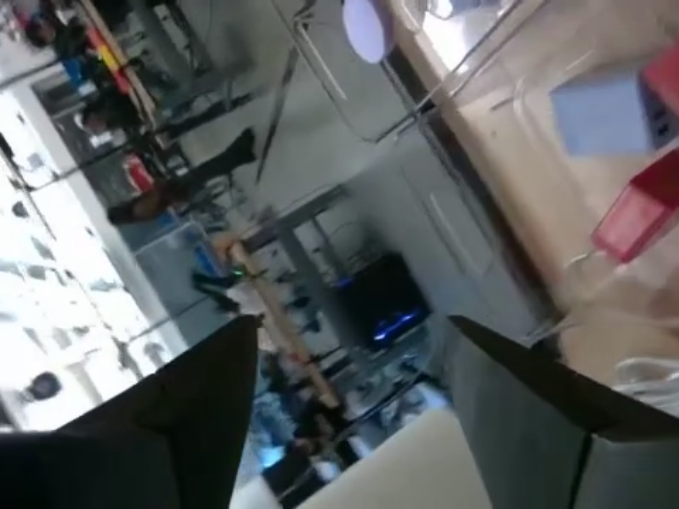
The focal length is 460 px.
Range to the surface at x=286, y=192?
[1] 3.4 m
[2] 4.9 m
[1] 3.4 m
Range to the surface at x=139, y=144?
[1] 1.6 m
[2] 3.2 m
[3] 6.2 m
[2] 3.2 m
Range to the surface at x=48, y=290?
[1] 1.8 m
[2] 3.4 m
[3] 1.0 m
[2] 3.4 m
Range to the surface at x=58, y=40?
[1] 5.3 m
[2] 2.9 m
[2] 2.9 m
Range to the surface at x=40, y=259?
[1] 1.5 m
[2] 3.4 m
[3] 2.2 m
[2] 3.4 m
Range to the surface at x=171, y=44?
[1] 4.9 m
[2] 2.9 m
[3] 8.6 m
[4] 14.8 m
[2] 2.9 m
